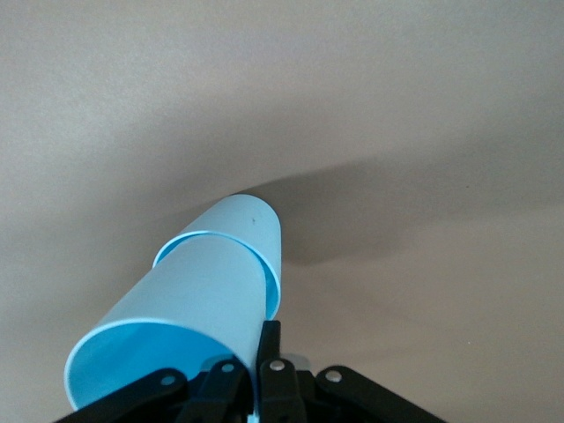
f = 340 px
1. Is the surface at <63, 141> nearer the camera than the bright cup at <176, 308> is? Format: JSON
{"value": false}
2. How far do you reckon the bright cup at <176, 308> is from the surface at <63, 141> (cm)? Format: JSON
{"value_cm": 21.5}
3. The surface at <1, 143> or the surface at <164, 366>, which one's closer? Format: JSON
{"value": "surface at <164, 366>"}
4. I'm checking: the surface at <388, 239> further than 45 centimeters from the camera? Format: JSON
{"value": false}
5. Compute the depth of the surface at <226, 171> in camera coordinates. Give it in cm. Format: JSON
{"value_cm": 25.8}
